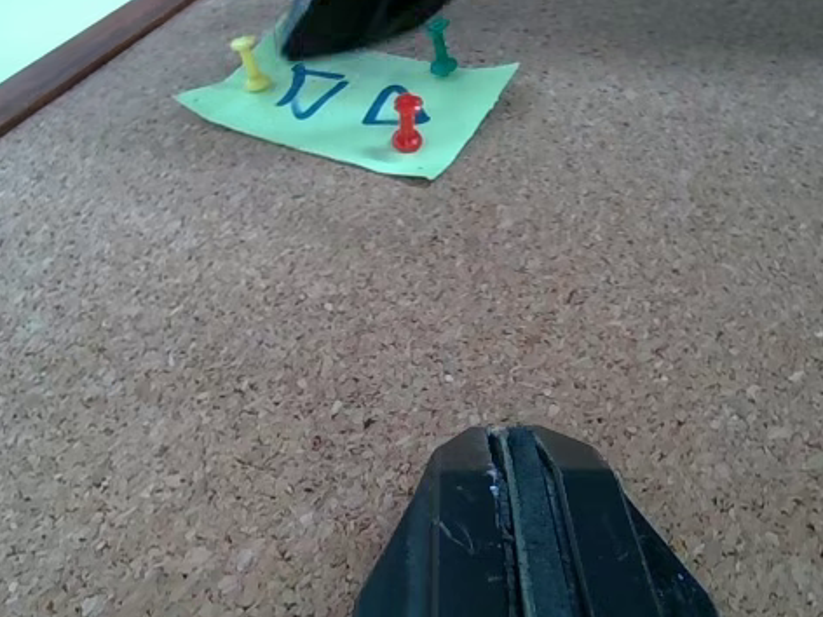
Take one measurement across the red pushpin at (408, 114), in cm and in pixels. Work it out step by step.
Actual size ≈ 1.4 cm
Edges: (408, 93), (408, 152)
Size in pixels = 152 − 93 = 59 px
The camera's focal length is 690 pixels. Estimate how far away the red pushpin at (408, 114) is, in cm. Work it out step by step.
Distance = focal length × actual size / size in pixels = 690 × 1.4 / 59 = 16.4 cm
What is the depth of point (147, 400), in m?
0.123
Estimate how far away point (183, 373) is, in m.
0.126
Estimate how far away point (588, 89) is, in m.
0.185
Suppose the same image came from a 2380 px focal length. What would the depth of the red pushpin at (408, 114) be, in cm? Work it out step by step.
Distance = focal length × actual size / size in pixels = 2380 × 1.4 / 59 = 56.5 cm
